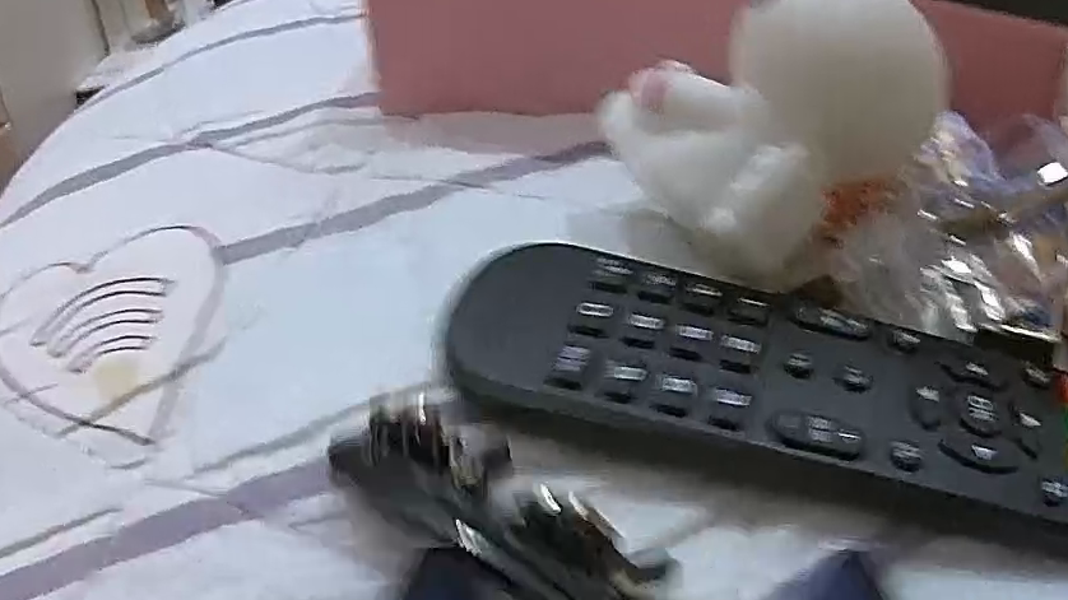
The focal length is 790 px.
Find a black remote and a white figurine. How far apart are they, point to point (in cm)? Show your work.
Black remote: pixel (574, 342), depth ≈ 13.5 cm
White figurine: pixel (765, 163), depth ≈ 13.8 cm
Offset in the image plane ≈ 4.7 cm
Depth offset = 13.8 - 13.5 = 0.3 cm
Distance = sqrt(offset in the image plane^2 + depth offset^2) = sqrt(4.7^2 + 0.3^2) = 4.7 cm
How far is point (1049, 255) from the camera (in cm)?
14.1
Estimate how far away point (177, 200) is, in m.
0.176
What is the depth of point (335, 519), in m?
0.120
